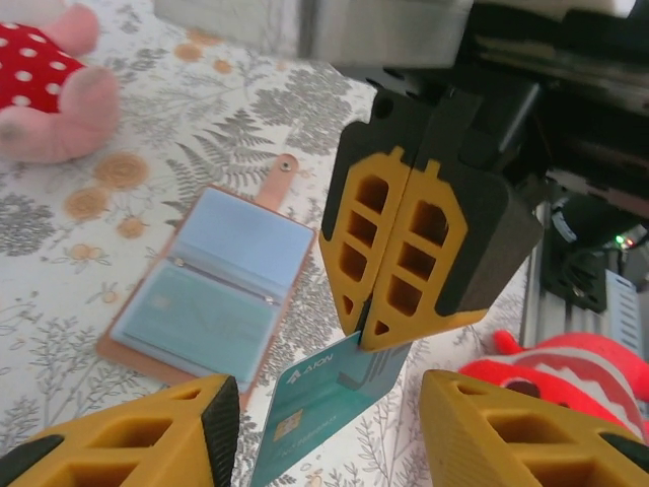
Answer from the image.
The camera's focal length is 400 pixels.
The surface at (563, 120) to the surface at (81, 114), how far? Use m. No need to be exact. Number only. 0.30
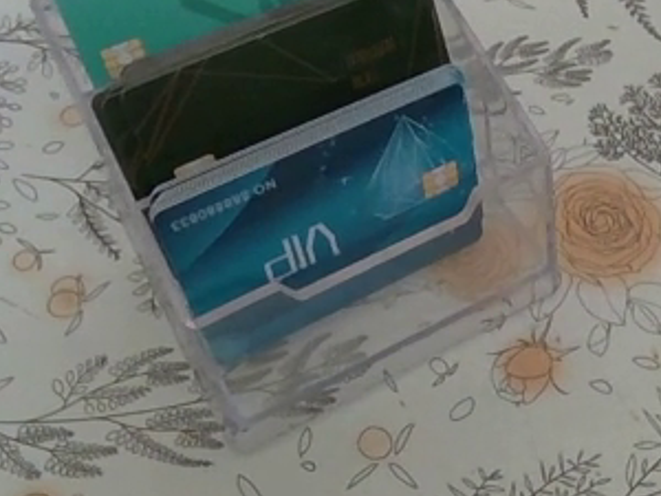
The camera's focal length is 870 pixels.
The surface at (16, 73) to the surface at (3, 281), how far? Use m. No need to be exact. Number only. 0.08
